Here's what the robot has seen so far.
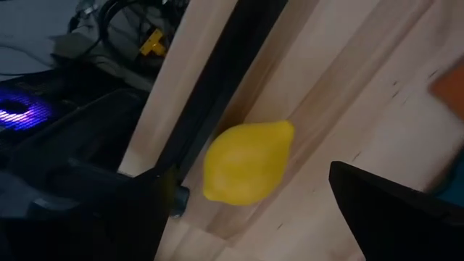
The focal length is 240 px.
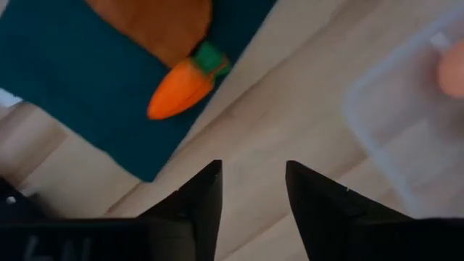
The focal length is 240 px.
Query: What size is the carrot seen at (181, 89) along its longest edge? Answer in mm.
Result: 96 millimeters
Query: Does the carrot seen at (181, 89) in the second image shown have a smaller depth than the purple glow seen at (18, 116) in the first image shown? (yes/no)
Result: Yes
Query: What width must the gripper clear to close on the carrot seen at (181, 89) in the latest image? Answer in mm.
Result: 39 millimeters
